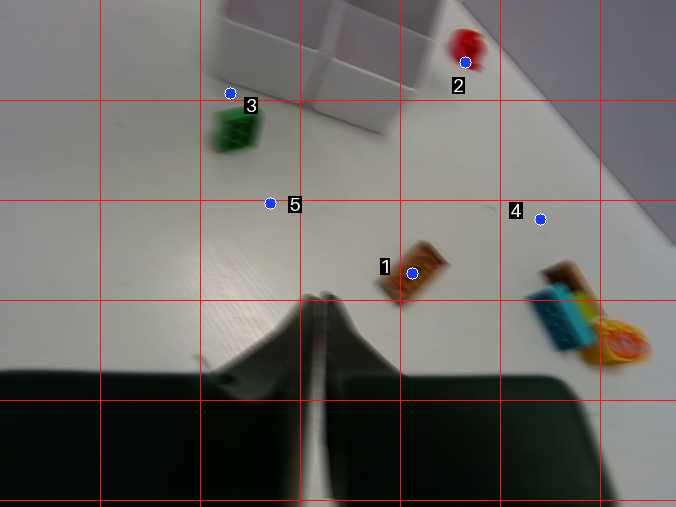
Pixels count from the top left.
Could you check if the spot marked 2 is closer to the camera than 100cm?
Yep.
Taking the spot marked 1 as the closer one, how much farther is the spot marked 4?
9.1cm.
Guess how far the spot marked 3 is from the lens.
40.5cm.
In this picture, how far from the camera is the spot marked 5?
37.6cm.
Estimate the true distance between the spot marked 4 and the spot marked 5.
31.5cm.
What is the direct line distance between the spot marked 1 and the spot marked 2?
31.9cm.
